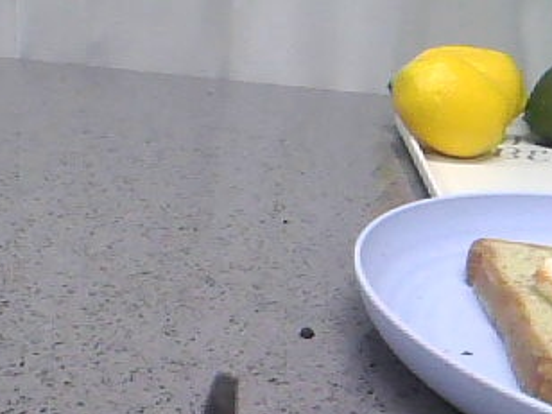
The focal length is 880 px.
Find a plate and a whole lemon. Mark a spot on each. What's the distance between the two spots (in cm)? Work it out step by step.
Plate: at (422, 305), depth ≈ 35.3 cm
Whole lemon: at (454, 108), depth ≈ 54.5 cm
Offset in the image plane ≈ 13.9 cm
Depth offset = 54.5 − 35.3 = 19.2 cm
Distance = √(offset in the image plane² + depth offset²) = √(13.9² + 19.2²) = 23.7 cm
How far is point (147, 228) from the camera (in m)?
0.428
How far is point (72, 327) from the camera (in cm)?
32.8
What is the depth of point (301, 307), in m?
0.360
